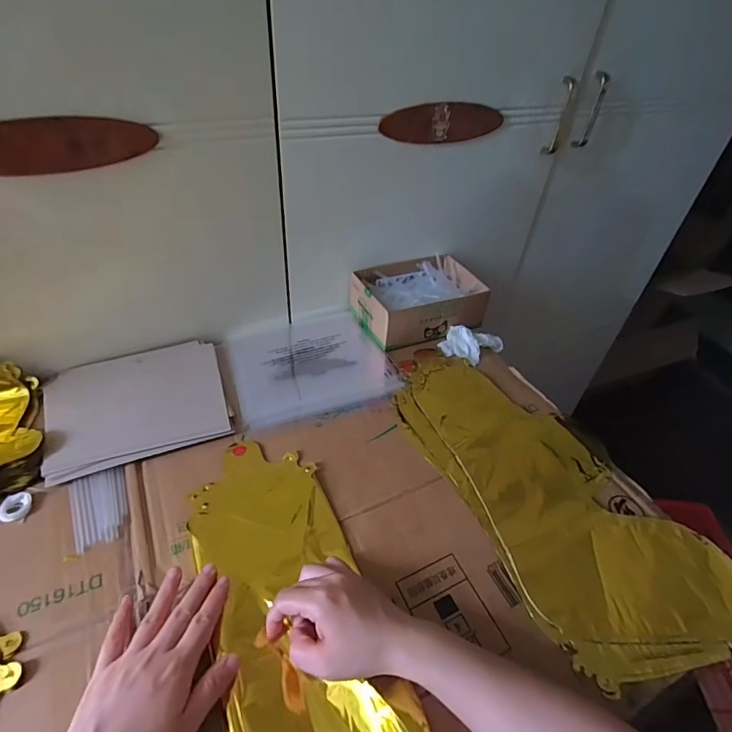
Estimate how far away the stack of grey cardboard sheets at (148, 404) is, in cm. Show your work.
Edges: (44, 433), (221, 380)
Real size ≈ 22.5 cm
Size in the image = √((221 - 44)² + (433 - 380)²) = 185 px
Focal length ≈ 440 px
Distance = focal length · real size / size in the image = 440 · 22.5 / 185 = 53.5 cm
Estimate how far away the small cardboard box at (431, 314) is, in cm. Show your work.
Edges: (354, 315), (485, 284)
Real size ≈ 20.9 cm
Size in the image = √((485 - 354)² + (315 - 284)²) = 135 px
Distance = focal length · real size / size in the image = 440 · 20.9 / 135 = 68.1 cm
